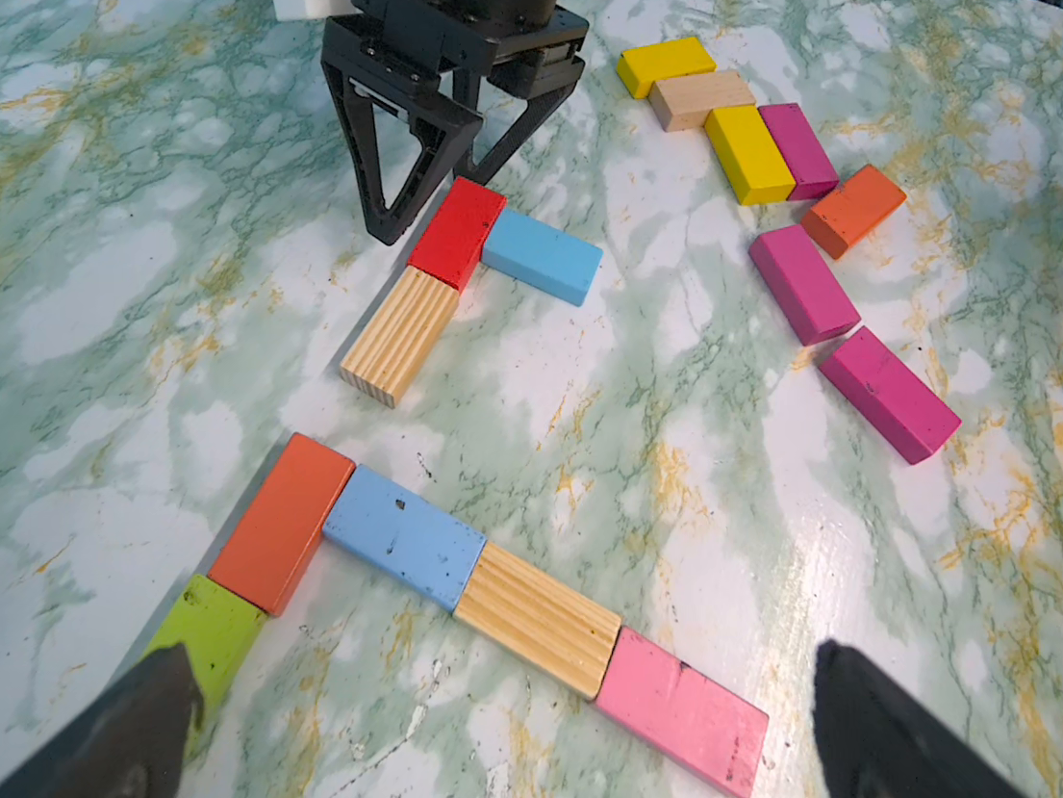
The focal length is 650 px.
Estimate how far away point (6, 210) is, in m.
0.33
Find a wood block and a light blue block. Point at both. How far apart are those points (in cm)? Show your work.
Wood block: pixel (520, 605), depth ≈ 24.9 cm
Light blue block: pixel (386, 526), depth ≈ 25.7 cm
Difference across the image ≈ 5.9 cm
Depth difference = 25.7 - 24.9 = 0.8 cm
Distance = √(difference across the image² + depth difference²) = √(5.9² + 0.8²) = 6.0 cm
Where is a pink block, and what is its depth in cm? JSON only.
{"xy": [662, 698], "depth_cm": 23.8}
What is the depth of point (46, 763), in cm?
6.9
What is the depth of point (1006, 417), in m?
0.33
